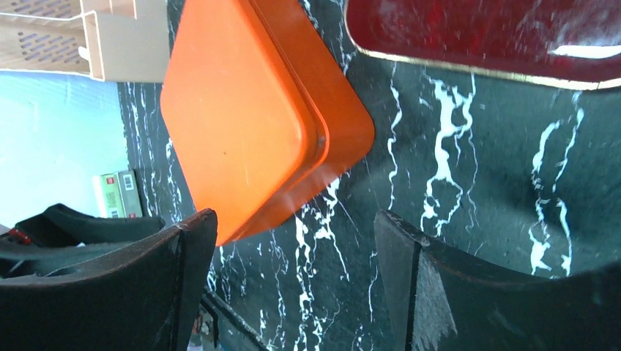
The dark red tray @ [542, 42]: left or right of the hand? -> right
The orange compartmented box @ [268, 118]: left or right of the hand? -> left
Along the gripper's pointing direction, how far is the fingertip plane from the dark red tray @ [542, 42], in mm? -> 69 mm
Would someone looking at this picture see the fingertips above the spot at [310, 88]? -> no
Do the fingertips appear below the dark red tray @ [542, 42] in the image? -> yes
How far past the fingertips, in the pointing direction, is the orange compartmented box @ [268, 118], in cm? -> 8 cm
